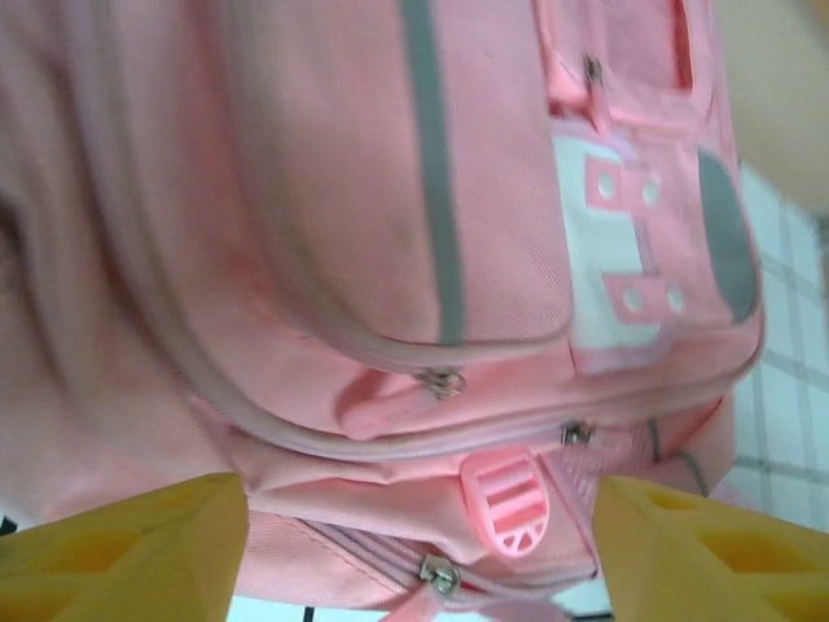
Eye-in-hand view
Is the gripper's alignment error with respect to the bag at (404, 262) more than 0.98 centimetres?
yes

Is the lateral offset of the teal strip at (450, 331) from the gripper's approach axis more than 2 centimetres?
no

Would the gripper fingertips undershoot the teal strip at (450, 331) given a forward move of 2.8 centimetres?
yes

